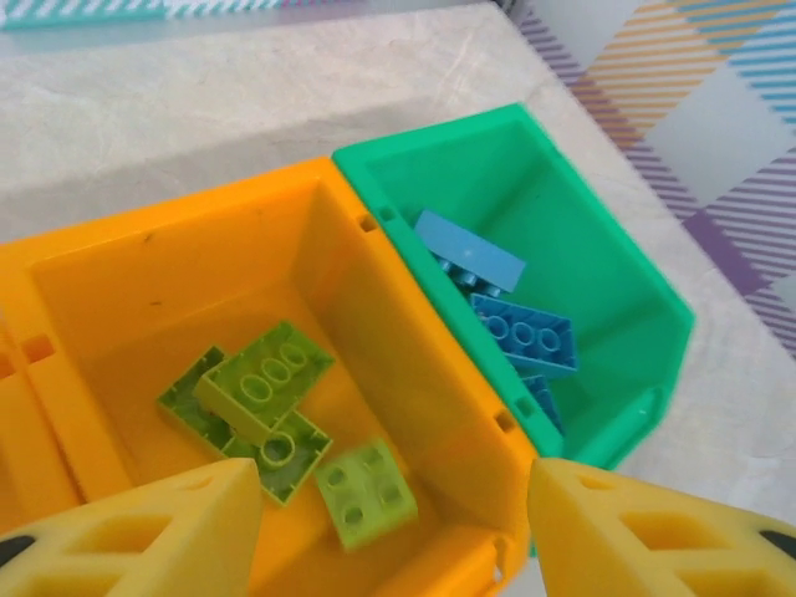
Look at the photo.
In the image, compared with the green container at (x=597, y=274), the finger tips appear lower.
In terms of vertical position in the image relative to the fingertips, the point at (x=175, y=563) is further down.
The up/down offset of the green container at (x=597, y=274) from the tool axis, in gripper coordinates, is 1.0 in down.
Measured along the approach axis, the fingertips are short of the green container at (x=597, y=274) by 6.5 in.
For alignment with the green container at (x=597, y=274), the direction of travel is right.
